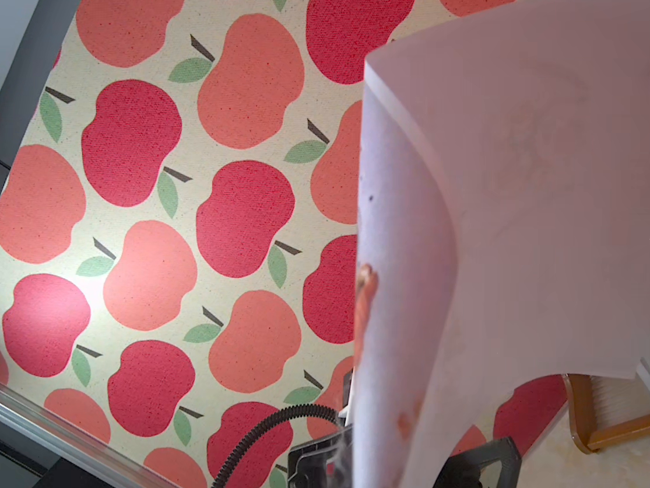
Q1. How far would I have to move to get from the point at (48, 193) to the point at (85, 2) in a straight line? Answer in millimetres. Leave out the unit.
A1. 279

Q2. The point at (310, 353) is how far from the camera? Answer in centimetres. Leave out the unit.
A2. 68.8

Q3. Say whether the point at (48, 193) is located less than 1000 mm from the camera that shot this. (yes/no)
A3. yes

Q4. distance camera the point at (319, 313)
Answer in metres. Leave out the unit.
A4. 0.670

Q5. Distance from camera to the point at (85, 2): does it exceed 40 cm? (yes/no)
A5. yes

